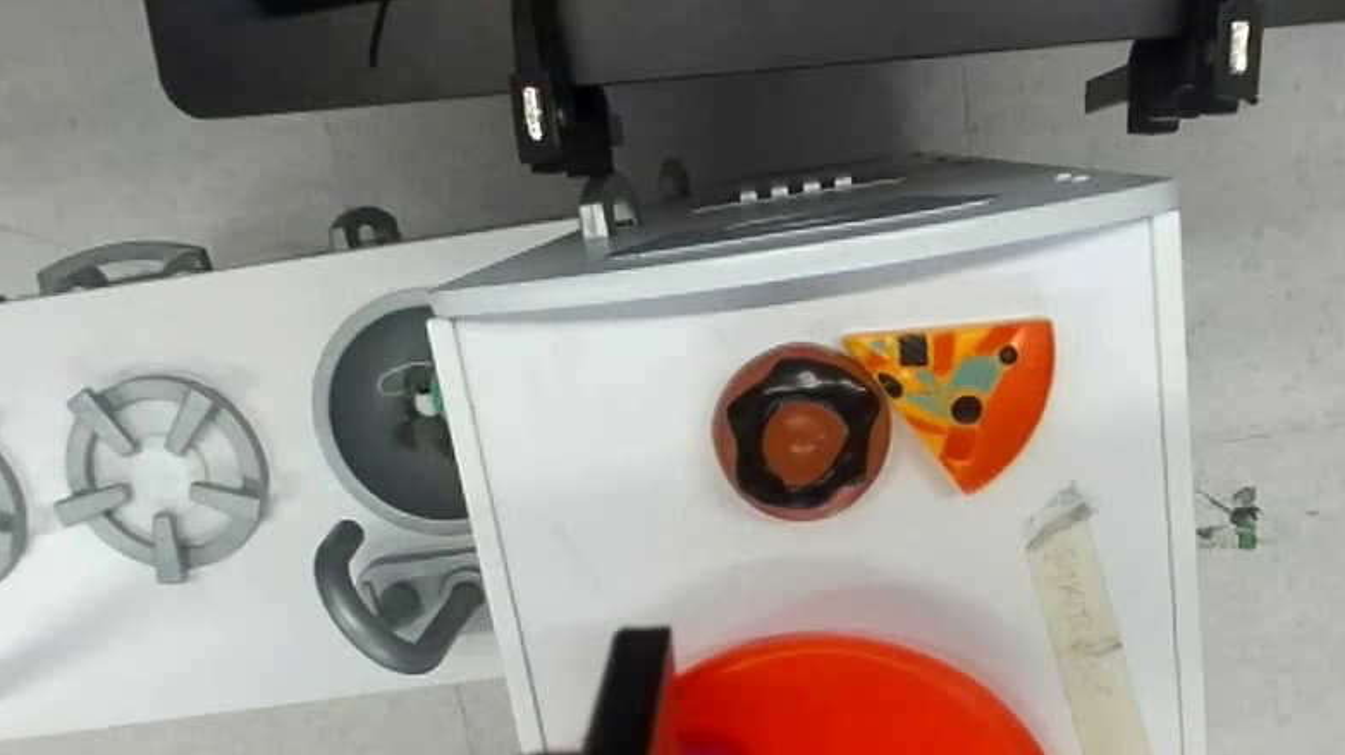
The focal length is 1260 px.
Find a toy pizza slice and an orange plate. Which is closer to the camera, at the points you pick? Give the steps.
Toy pizza slice: at (960, 374), depth ≈ 41.9 cm
Orange plate: at (853, 721), depth ≈ 47.2 cm
Compare the depths: 41.9 < 47.2
Closer: toy pizza slice
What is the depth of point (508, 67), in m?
0.514
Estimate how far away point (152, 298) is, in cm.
81.2
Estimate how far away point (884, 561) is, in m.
0.458
